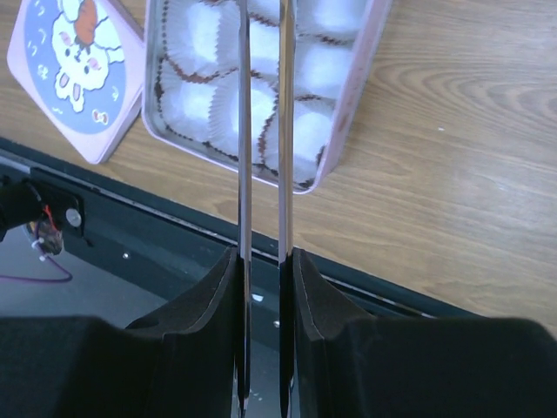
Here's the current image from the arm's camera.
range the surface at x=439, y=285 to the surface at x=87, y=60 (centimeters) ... 45
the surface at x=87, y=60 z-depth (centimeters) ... 38
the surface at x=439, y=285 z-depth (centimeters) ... 32
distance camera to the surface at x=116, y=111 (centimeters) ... 39
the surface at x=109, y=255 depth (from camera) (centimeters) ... 51
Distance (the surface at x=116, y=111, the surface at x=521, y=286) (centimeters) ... 45
